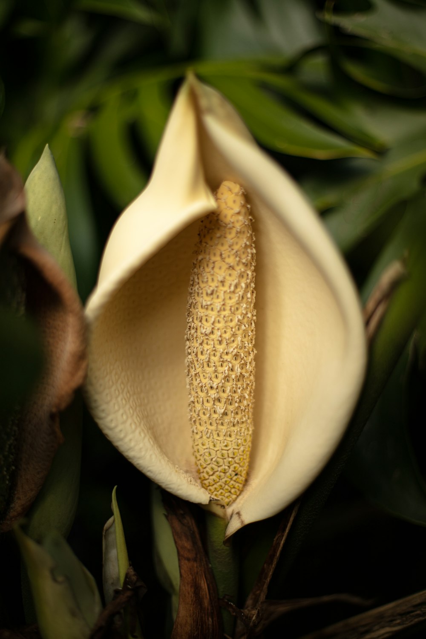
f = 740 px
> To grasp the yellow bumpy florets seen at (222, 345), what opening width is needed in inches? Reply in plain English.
The yellow bumpy florets seen at (222, 345): about 1.4 in.
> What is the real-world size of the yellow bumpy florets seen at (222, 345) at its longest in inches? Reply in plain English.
Roughly 6.6 in at its longest.
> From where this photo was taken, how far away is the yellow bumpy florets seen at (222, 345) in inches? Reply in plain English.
15.3 in or so.
